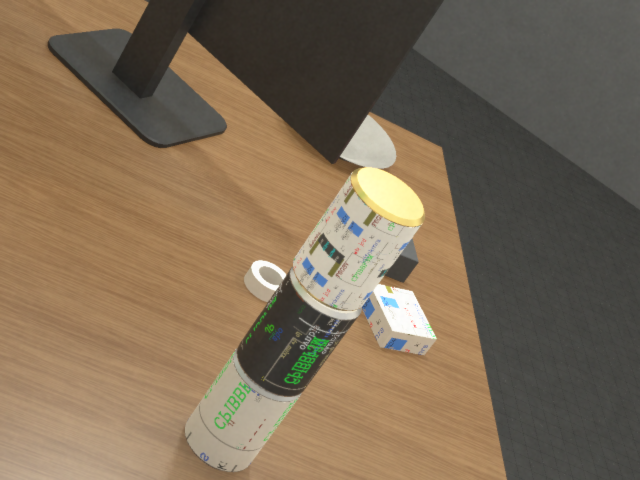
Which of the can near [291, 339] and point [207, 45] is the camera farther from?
point [207, 45]

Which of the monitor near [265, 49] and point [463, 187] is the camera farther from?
point [463, 187]

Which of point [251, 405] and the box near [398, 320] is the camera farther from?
box near [398, 320]

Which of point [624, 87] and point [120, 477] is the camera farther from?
point [624, 87]

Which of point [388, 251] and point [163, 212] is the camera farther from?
point [163, 212]

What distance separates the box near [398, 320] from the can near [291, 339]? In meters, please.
0.43

